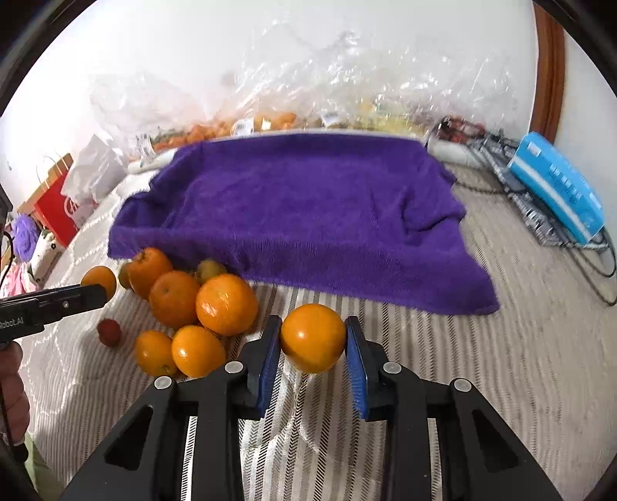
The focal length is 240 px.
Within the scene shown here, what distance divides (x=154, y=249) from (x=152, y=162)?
32.8cm

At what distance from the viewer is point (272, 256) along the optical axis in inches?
6.20

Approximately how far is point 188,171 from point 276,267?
23.9 cm

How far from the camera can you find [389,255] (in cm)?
13.7

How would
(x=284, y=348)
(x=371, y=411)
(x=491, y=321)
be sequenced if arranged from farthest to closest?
1. (x=491, y=321)
2. (x=284, y=348)
3. (x=371, y=411)

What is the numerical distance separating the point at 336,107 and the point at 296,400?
36.9 cm

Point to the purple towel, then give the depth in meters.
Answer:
(301, 208), 0.223 meters

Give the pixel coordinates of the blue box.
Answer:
(555,185)

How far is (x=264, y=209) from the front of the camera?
229mm

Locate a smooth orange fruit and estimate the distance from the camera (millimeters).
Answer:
[312, 337], 97 millimeters

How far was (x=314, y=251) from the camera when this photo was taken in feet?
0.483

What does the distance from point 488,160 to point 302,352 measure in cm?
34.3

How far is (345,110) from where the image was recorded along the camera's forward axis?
0.986ft

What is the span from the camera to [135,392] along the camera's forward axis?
0.383 ft

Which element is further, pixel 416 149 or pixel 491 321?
pixel 416 149

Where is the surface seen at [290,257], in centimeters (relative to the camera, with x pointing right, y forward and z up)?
(-1.5, 15.5, 0.3)

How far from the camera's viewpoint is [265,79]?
1.084ft

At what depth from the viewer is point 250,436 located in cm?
10.4

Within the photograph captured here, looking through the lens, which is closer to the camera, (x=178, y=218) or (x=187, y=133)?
(x=178, y=218)

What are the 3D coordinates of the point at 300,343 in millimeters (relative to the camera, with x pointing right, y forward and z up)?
(-6, 98, -35)
